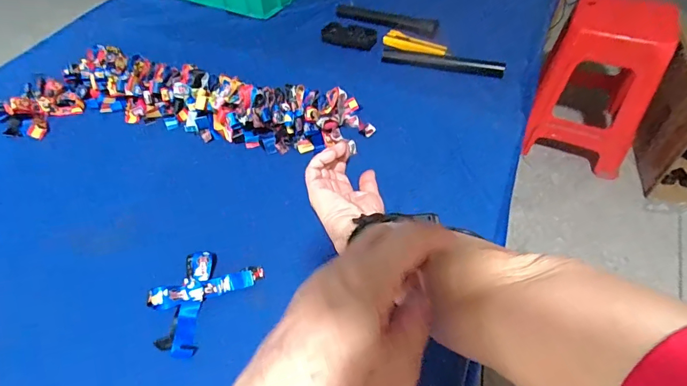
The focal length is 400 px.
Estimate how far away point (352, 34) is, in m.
0.800
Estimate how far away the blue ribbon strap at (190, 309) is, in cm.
46.2
